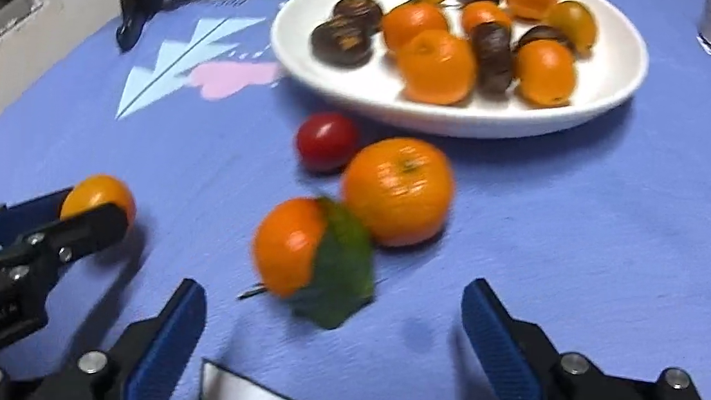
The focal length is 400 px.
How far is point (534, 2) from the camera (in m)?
0.248
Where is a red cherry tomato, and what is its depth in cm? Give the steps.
Location: (326, 137)
Edge pixels: (295, 143), (360, 143)
Size in the image = 360 - 295 = 65 px
Physical size ≈ 3.1 cm
Depth = focal length × physical size / size in the image = 400 × 3.1 / 65 = 19.1 cm
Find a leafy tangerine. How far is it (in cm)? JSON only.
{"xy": [290, 246], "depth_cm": 13.1}
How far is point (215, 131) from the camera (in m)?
0.241
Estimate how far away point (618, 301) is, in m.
0.122
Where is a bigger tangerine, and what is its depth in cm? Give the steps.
Location: (398, 189)
Edge pixels: (393, 138), (403, 247)
Size in the image = √((403 - 393)² + (247 - 138)²) = 109 px
Physical size ≈ 4.2 cm
Depth = focal length × physical size / size in the image = 400 × 4.2 / 109 = 15.4 cm
